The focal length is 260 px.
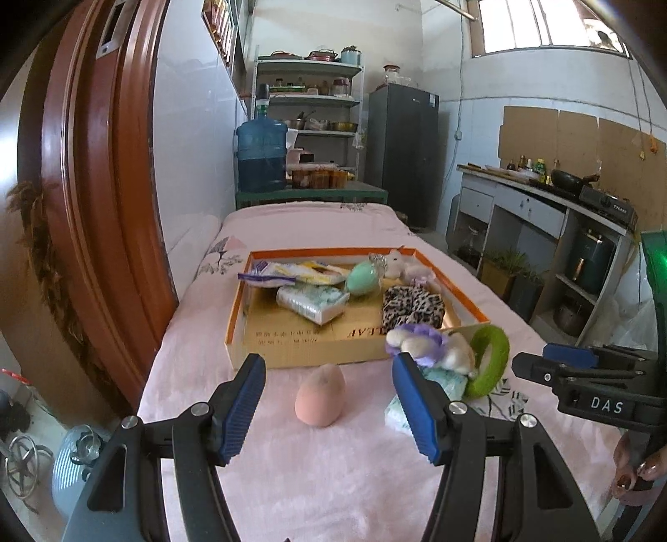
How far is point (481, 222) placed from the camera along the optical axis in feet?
4.77

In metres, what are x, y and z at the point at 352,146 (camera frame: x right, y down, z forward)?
(0.212, -1.434, 2.246)

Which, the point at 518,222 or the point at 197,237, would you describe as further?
the point at 518,222

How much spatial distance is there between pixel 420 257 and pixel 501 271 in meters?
1.16

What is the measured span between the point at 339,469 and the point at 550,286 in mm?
1388

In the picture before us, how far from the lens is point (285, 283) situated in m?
0.31

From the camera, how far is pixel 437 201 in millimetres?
2439

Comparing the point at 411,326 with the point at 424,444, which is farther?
the point at 411,326

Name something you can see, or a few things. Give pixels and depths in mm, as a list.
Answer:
- pink egg-shaped sponge [319, 393]: 185 mm

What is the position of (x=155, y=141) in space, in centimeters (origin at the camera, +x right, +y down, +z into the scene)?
(-23.6, -19.9, 23.8)

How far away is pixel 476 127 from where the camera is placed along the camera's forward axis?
1.67 meters

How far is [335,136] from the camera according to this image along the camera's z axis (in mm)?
2233

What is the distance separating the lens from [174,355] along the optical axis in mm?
243

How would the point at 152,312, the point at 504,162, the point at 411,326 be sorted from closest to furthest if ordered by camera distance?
1. the point at 411,326
2. the point at 152,312
3. the point at 504,162

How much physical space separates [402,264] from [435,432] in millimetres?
304

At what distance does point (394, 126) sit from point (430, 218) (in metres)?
1.05

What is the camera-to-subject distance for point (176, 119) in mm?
294

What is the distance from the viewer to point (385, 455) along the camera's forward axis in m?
0.17
